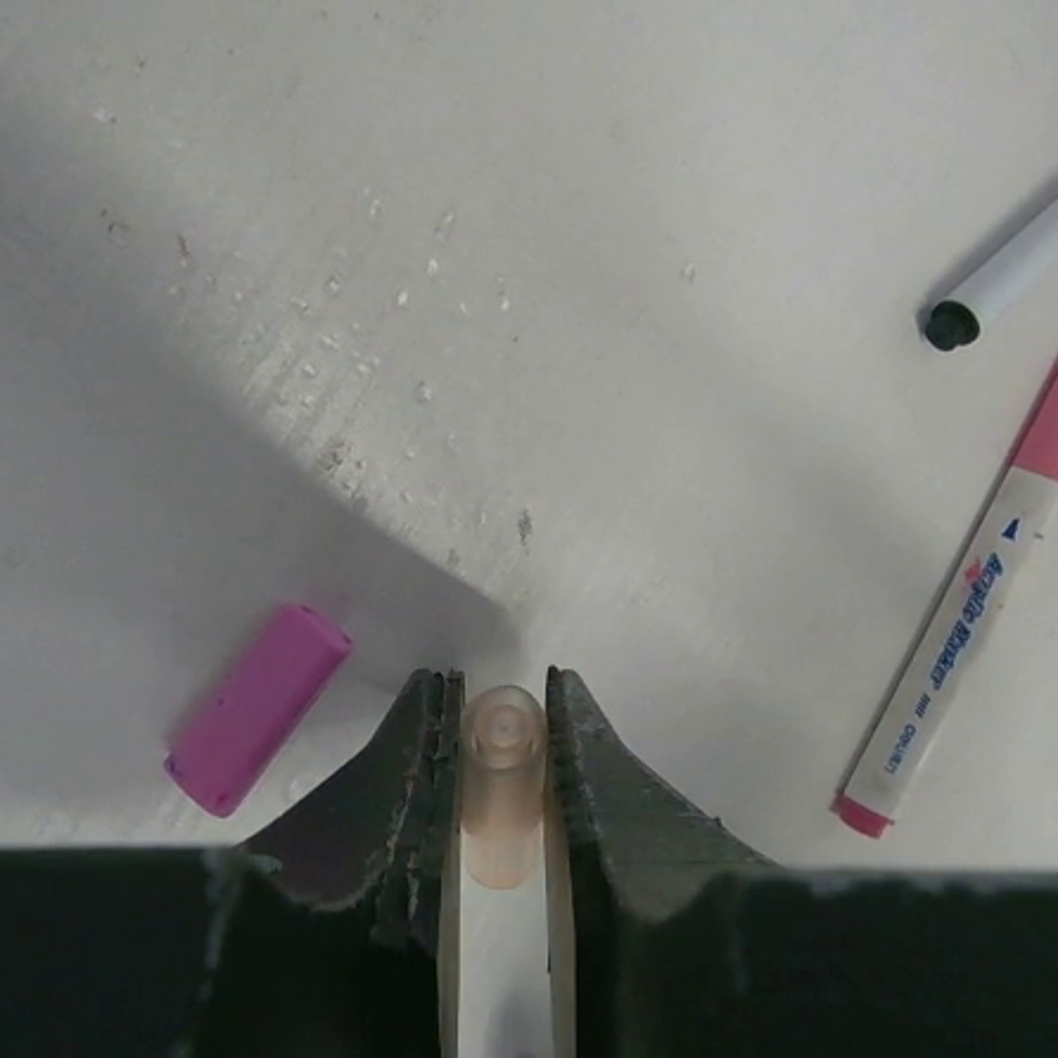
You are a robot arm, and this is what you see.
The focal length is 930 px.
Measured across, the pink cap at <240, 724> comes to 0.5 inches.
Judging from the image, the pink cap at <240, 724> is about 1.2 inches long.
